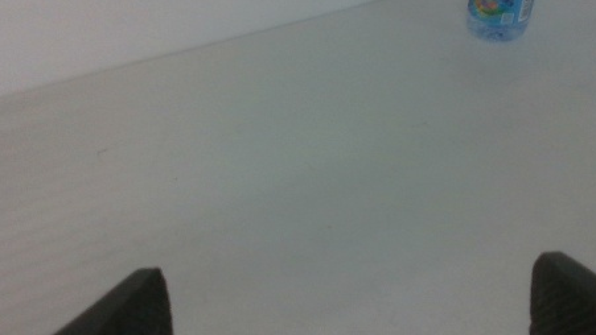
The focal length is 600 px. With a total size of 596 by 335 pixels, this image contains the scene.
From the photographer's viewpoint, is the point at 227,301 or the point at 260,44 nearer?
the point at 227,301

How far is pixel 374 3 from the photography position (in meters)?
0.70

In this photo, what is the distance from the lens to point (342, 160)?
1.664 ft

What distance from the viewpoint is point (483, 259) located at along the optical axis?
42.2 cm

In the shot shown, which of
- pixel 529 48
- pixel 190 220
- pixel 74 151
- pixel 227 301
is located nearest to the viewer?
pixel 227 301

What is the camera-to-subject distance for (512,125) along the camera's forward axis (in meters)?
0.53

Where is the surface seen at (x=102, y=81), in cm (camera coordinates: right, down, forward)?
(-19.5, -8.7, 61.5)

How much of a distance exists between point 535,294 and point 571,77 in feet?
1.70

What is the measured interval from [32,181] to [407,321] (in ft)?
1.07

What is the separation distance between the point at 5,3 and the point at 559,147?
502mm

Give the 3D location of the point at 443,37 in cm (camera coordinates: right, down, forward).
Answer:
(15.8, -14.2, 64.1)

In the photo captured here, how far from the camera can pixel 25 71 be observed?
1.961 ft

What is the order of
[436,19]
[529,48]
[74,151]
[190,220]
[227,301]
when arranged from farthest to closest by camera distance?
[436,19]
[529,48]
[74,151]
[190,220]
[227,301]

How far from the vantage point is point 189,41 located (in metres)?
0.65

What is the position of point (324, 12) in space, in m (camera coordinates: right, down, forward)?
(0.031, -0.180, 0.690)

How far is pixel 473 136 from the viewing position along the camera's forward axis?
518mm

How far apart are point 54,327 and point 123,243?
0.07 meters

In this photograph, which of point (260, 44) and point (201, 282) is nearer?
point (201, 282)

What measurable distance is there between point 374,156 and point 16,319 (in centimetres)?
29.0

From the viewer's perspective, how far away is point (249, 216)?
0.47 m

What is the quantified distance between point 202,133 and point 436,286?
253 millimetres

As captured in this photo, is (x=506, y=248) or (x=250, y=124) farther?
(x=250, y=124)

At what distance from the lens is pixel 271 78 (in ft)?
1.98
